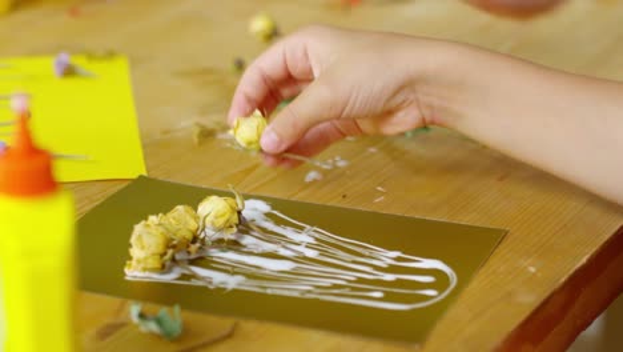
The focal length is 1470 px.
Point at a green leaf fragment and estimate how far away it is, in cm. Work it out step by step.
Pixel: (157, 322)
Opposite edges: (129, 314), (181, 328)
Span in the image = sqrt((181 - 129)^2 + (328 - 314)^2) = 54 px
True span: about 2.5 cm
Distance from the camera = focal length * true span / span in the image = 1470 * 2.5 / 54 = 68.1 cm
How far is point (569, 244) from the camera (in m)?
0.784
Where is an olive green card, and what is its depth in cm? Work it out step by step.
Pixel: (294, 262)
Opposite edges: (79, 242), (470, 278)
Span in the image = sqrt((470 - 79)^2 + (278 - 242)^2) = 393 px
True span: about 20.2 cm
Distance from the camera = focal length * true span / span in the image = 1470 * 20.2 / 393 = 75.6 cm
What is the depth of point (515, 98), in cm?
84.1
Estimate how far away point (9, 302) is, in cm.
59.5
